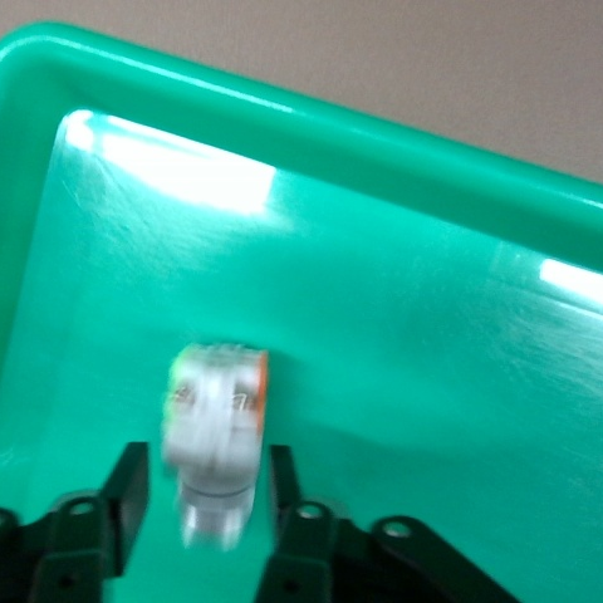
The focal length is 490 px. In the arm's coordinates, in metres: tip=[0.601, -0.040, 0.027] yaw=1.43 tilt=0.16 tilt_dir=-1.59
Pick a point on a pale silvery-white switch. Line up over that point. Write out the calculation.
Pale silvery-white switch: pixel (215, 441)
Spot straight below the gripper: (207, 490)
Gap right in the picture ≈ 0.005 m
Gap up in the picture ≈ 0.019 m
Picture right, in the arm's axes = (cos(yaw), sin(yaw)) = (cos(1.43), sin(1.43)) = (0.140, 0.990)
Picture up, in the arm's axes = (-sin(yaw), cos(yaw)) = (-0.990, 0.140)
Move = gap right × picture right + gap up × picture up = 0.005 × (0.140, 0.990) + 0.019 × (-0.990, 0.140) = (-0.018, 0.008) m
Target = tip + move = (0.601, -0.040) + (-0.018, 0.008) = (0.583, -0.032) m
Distance to move = √((-0.018)² + 0.008²) = 0.01970 m
Already lined up (within 0.02 m)? 0.01970 < 0.02, so yes
